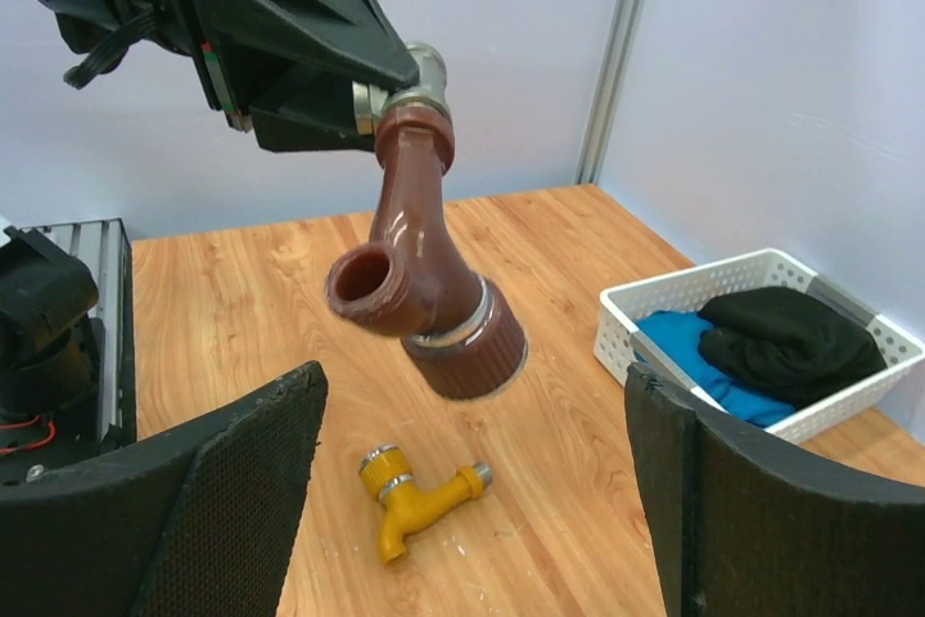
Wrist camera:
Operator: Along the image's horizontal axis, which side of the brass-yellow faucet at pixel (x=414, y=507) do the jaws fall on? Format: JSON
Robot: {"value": "right"}
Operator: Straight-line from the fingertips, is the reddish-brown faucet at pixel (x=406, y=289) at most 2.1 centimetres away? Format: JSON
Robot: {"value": false}
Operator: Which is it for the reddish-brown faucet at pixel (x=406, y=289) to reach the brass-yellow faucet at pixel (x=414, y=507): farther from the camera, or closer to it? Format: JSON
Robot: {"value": "farther"}
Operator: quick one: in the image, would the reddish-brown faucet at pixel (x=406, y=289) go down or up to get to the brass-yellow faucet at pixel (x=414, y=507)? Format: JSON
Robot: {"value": "down"}
